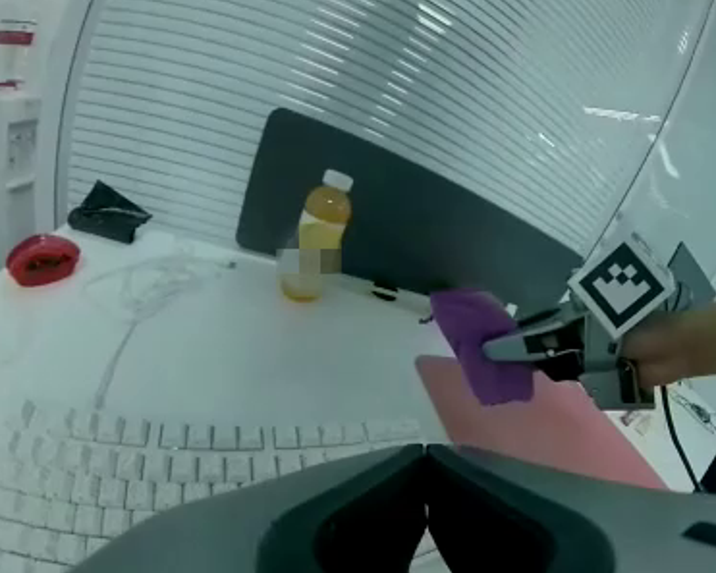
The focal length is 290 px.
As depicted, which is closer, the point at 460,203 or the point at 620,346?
the point at 620,346

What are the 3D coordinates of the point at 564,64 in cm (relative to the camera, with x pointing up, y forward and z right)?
(47.3, 42.3, 39.3)

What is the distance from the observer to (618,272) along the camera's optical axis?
0.558 ft

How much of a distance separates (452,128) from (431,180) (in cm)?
11.4

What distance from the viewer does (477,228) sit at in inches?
21.50

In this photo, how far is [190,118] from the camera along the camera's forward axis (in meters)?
0.421

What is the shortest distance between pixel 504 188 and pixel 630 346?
46.7 centimetres

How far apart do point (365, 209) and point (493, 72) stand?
35.2cm

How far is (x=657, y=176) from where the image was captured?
0.562m

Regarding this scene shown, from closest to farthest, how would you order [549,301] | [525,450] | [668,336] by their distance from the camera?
[668,336] → [525,450] → [549,301]

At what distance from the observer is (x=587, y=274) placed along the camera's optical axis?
0.188 m

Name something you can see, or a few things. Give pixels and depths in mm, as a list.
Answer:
- cloth (473,344): 303 mm

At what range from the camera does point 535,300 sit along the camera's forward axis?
2.212ft

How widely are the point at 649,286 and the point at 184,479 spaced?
0.365m

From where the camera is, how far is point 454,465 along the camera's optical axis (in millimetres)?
82

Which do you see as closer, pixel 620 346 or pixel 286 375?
pixel 620 346

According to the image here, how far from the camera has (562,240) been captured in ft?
2.080

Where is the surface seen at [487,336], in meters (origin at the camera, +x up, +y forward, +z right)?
(-0.056, 0.296, 0.141)
